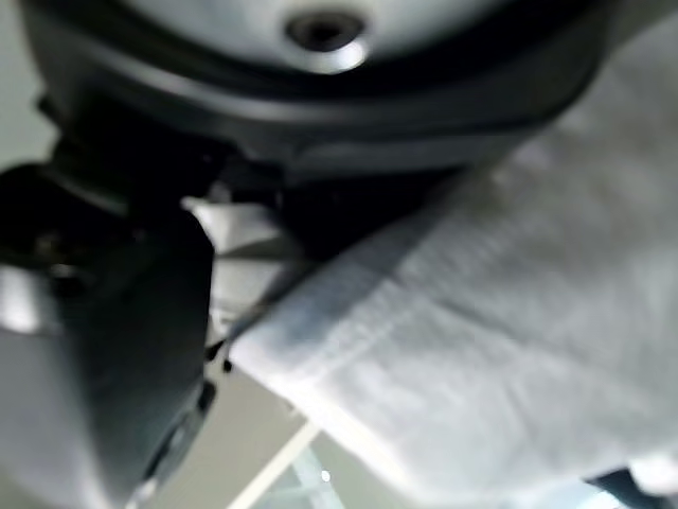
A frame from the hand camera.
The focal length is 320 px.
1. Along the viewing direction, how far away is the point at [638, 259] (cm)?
7.3
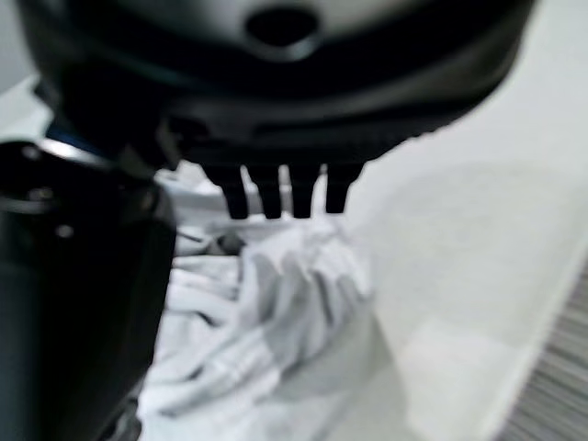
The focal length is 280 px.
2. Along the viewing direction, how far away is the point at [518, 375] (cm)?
20.6
